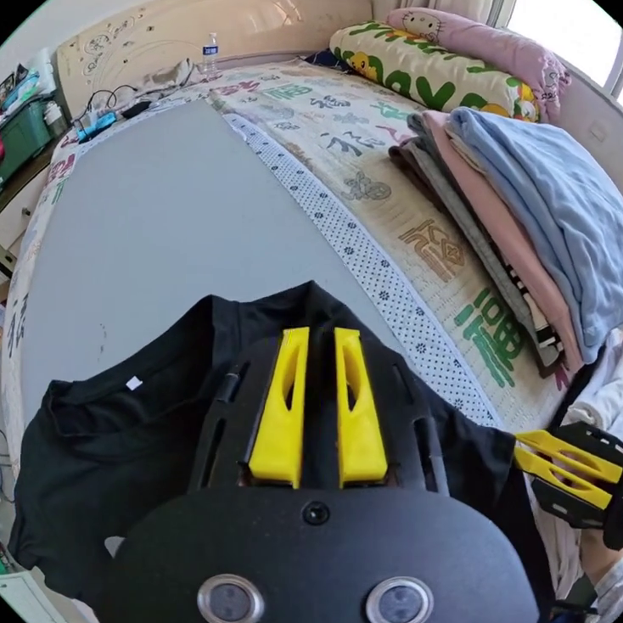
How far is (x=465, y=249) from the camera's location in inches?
11.97

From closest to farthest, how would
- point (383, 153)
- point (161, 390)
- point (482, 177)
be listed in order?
point (161, 390)
point (482, 177)
point (383, 153)

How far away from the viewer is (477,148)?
0.242 meters

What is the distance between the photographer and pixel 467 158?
0.862ft

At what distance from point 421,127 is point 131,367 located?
0.538m

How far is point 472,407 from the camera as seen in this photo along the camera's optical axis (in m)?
0.204

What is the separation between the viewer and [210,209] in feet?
1.022

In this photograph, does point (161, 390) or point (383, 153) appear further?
point (383, 153)

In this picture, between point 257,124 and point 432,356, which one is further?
point 257,124

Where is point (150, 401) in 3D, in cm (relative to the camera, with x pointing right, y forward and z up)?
(-16.3, 19.7, -8.8)

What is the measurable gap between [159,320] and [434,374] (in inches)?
11.69

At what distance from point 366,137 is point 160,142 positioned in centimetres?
50.0

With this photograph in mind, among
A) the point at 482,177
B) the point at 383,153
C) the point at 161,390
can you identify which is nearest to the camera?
the point at 161,390

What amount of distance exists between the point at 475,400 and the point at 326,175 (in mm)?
387

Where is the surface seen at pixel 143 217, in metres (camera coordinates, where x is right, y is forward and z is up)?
(-0.264, 0.307, 0.150)

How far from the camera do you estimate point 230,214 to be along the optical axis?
1.003 feet

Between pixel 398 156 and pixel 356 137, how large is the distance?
0.450 feet

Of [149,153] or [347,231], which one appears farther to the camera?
[149,153]

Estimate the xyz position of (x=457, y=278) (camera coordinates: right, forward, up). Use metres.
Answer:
(0.193, 0.280, 0.046)

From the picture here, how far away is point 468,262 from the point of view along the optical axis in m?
0.293

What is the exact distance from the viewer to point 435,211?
1.090 ft

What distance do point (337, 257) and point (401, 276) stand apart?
0.266 ft

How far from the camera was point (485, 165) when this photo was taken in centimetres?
24.4
